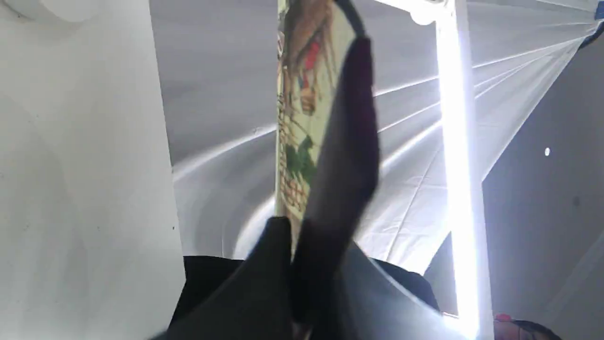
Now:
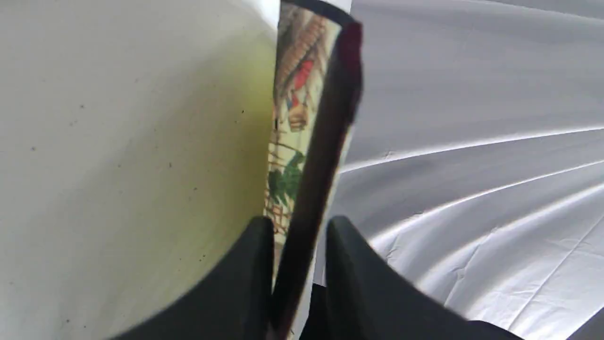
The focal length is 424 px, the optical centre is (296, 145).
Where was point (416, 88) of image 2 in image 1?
[270, 67]
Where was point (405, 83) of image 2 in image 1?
[260, 64]
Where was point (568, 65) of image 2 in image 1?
[385, 35]
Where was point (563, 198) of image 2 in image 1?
[403, 144]
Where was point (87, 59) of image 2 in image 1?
out of view
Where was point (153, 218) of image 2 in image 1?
out of view
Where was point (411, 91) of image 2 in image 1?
[266, 70]
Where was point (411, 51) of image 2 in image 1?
[259, 35]
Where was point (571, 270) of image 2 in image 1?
[422, 202]
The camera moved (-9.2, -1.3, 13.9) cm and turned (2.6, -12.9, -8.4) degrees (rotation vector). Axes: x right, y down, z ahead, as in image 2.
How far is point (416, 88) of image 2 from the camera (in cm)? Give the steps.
In image 1: (270, 67)
Lens distortion: small
Without the rotation = (270, 67) rotated by (-2.6, 12.9, 8.4) degrees = (376, 90)
Shift in x = 376 - 416 = -40 px
Pixels from centre = 376 - 296 = 80 px
Depth = (focal length * move right - pixels from centre * move ahead) / shift = (424 * (-9.2) - 80 * 13.9) / (-40) = (-3900.8 - 1112) / (-40) = -5012.8 / (-40) = 125.3 cm
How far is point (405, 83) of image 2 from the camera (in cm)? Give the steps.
In image 1: (260, 64)
Lens distortion: small
Without the rotation = (260, 64) rotated by (-2.6, 12.9, 8.4) degrees = (366, 86)
Shift in x = 366 - 405 = -39 px
Pixels from centre = 366 - 296 = 70 px
Depth = (focal length * move right - pixels from centre * move ahead) / shift = (424 * (-9.2) - 70 * 13.9) / (-39) = (-3900.8 - 973) / (-39) = -4873.8 / (-39) = 125.0 cm
